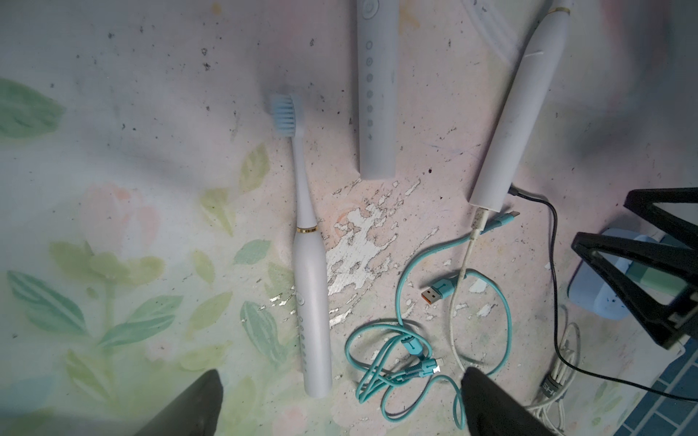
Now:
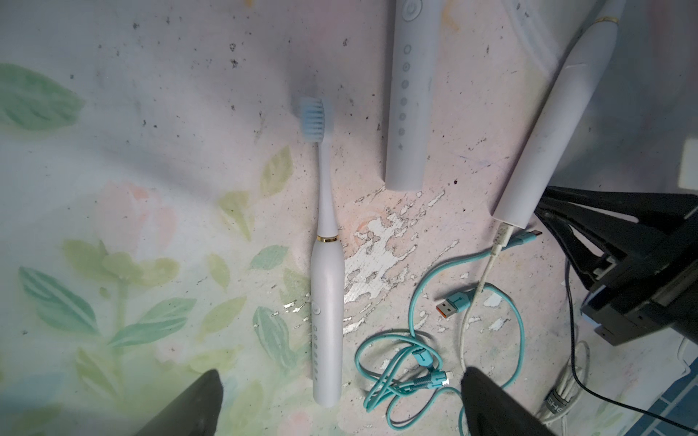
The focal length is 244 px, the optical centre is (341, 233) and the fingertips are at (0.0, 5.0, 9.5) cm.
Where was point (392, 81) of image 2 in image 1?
[358, 76]
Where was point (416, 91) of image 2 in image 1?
[380, 83]
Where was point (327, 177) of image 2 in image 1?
[303, 169]
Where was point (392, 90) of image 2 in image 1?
[359, 84]
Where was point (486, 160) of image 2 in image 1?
[458, 148]
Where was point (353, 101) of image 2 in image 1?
[324, 97]
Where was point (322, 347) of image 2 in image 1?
[309, 337]
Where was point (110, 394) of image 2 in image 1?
[102, 396]
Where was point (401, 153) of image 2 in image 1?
[371, 143]
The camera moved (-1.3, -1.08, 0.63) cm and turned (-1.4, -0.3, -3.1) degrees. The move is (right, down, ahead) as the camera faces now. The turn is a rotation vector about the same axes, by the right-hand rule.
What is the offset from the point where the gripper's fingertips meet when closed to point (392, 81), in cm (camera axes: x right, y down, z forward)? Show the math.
Same point in image 1: (358, 76)
Lens distortion: small
Corrected for the turn = (358, 76) rotated by (1.4, 0.3, 3.1) degrees = (368, 69)
Parallax in x = 368 - 392 = -24 px
Pixels from centre = 368 - 341 = 27 px
Depth = (focal length × move right - pixels from centre × move ahead) / parallax = (244 × (-1.3) - 27 × 0.63) / (-24) = (-317.2 - 17.01) / (-24) = -334.21 / (-24) = 13.9 cm
Right of the camera ≈ 2.9 cm
Down from the camera ≈ -8.1 cm
Offset = (right, down, depth) - fingertips = (2.9, -8.1, 13.9) - (0.0, 5.0, 9.5) = (2.9, -13.1, 4.4) cm
Is that point where the fingertips would close? no
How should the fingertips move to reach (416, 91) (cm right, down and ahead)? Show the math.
Same point in image 1: (380, 83)
Lens distortion: small
Corrected for the turn = (380, 83) rotated by (1.4, 0.3, 3.1) degrees = (390, 77)
Parallax in x = 390 - 416 = -26 px
Pixels from centre = 390 - 341 = 49 px
Depth = (focal length × move right - pixels from centre × move ahead) / parallax = (244 × (-1.3) - 49 × 0.63) / (-26) = (-317.2 - 30.87) / (-26) = -348.07 / (-26) = 13.4 cm
Right of the camera ≈ 4.2 cm
Down from the camera ≈ -7.3 cm
Offset = (right, down, depth) - fingertips = (4.2, -7.3, 13.4) - (0.0, 5.0, 9.5) = (4.2, -12.3, 3.9) cm
Is that point where the fingertips would close? no
